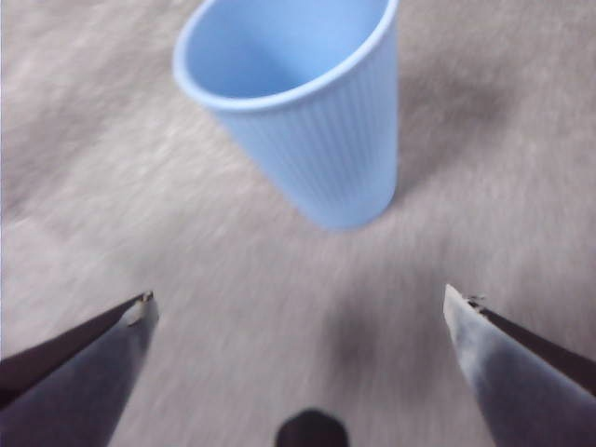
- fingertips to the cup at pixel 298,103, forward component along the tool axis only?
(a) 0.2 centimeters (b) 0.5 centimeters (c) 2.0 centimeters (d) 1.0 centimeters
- c
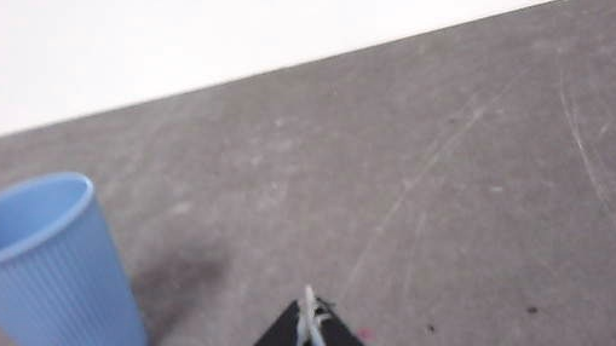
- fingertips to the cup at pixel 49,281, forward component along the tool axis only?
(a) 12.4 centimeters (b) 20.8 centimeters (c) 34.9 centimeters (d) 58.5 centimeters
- a
